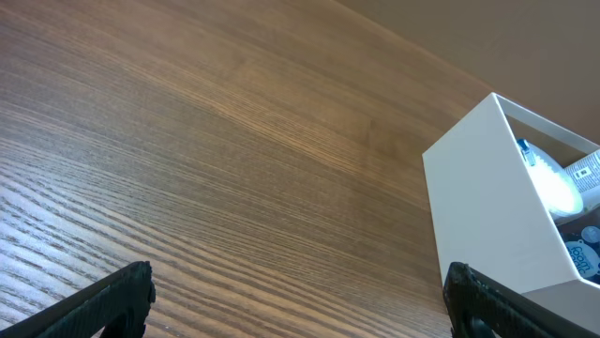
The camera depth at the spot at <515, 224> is 219 millimetres.
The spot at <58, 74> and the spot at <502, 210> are 363 millimetres apart.
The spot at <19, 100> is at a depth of 214 millimetres.
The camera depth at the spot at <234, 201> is 233 millimetres.
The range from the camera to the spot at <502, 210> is 233 millimetres.
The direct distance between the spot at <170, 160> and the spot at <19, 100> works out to 110 millimetres.
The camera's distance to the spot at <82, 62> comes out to 254 millimetres.
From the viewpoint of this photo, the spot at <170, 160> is 232 millimetres away.
